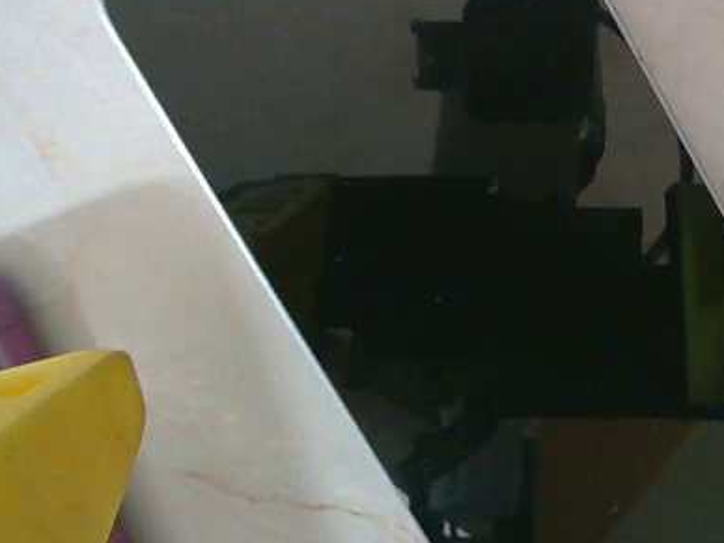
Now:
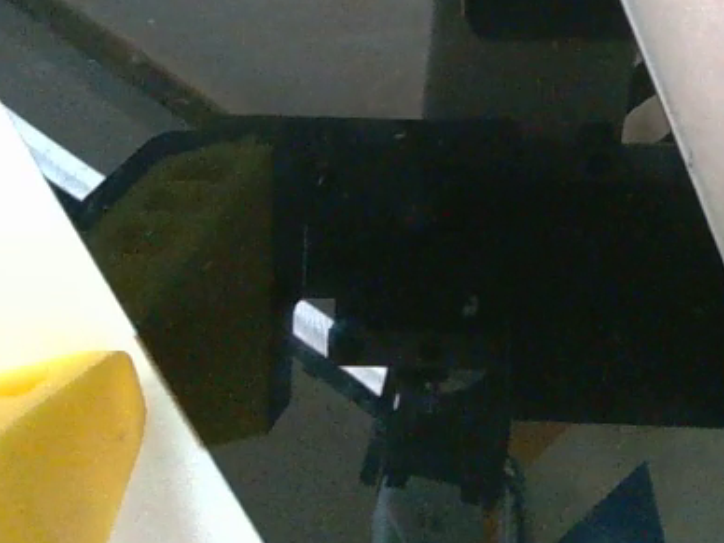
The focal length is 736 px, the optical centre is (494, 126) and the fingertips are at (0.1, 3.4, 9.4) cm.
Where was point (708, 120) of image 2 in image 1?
[654, 41]
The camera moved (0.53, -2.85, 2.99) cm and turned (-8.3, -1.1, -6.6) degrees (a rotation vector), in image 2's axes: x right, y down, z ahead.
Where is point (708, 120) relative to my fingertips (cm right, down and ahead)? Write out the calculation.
Match in image 1: (654, 41)
Lens distortion: small
Corrected for the turn = (654, 41) rotated by (8.3, 1.1, 6.6) degrees = (688, -49)
Disparity in y = -49 − 120 = -169 px
Pixels from centre = -49 − 126 = -175 px
Depth = (focal length × move down − pixels from centre × move ahead) / disparity = (736 × (-2.85) − (-175) × 2.99) / (-169) = (-2097.6 − (-523.25)) / (-169) = -1574.35 / (-169) = 9.3 cm
Right of the camera = (x − centre x) × depth / focal length = (708 − 494) × 9.3 / 736 = 2.7 cm
Down from the camera = (y − centre y) × depth / focal length = (120 − 126) × 9.3 / 736 = -0.1 cm
Offset = (right, down, depth) − fingertips = (2.7, -0.1, 9.3) − (0.1, 3.4, 9.4) = (2.6, -3.5, -0.1) cm
Between the fingers? no
